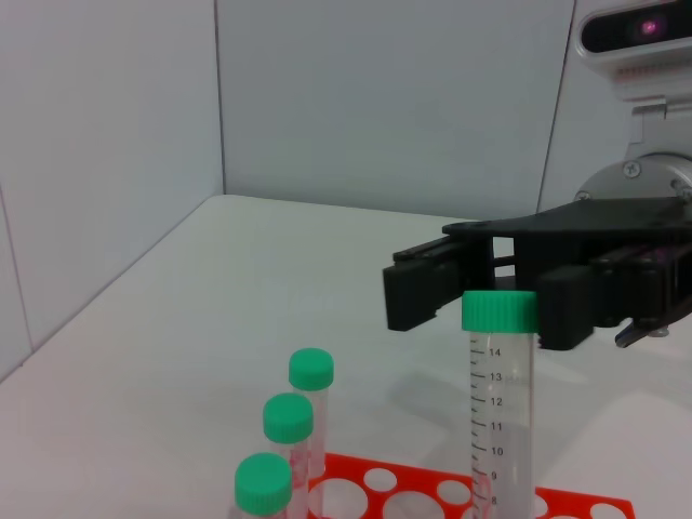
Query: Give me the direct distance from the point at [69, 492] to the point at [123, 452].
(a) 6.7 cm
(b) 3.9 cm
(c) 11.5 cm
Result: b
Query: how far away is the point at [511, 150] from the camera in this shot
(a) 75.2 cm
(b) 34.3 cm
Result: a
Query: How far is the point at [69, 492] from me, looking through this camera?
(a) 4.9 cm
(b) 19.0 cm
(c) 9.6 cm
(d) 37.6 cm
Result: d
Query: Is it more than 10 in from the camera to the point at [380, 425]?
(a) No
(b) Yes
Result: b
